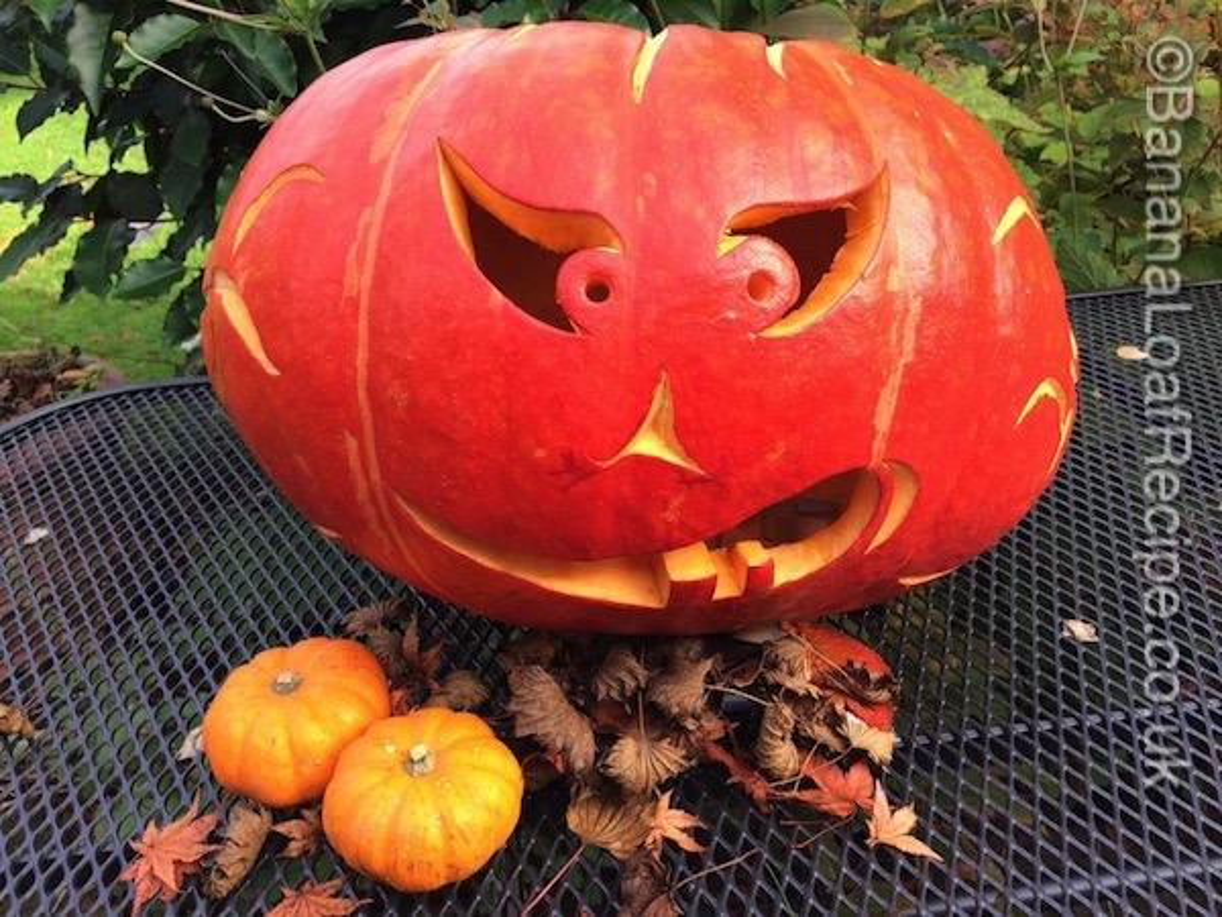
1. What is the Euclidean distance between the pumpkin carved mouth at pixel <717, 555> and the small orange pumpkin at pixel <422, 799>? No need to be exact.
17 cm
2. Depth reading at the dried leaf at pixel <550, 718>? No need to be exact.
62 cm
3. Can you tell how far the pumpkin carved mouth at pixel <717, 555> is from the camera? No need to be exact.
63 cm
4. I want to know how far the carved pumpkin at pixel <642, 322> is from the camera. No need to be exact.
56 cm
5. please estimate depth for the pumpkin carved eye at pixel <522, 241>
No need to be exact.
66 cm
6. Tell me how far into the scene point <1192, 657> sits, measured from the camera. No need to be exact.
69 cm
